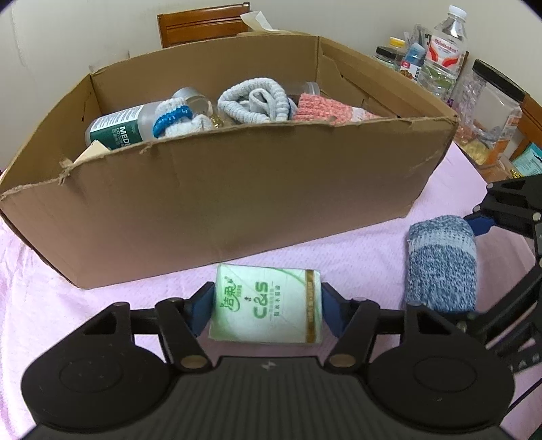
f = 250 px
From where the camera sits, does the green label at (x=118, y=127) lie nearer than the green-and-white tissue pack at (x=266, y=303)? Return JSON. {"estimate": false}
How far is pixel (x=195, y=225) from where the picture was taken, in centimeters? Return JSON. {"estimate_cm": 12.8}
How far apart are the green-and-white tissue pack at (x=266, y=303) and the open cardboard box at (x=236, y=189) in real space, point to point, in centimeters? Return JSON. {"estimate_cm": 6.3}
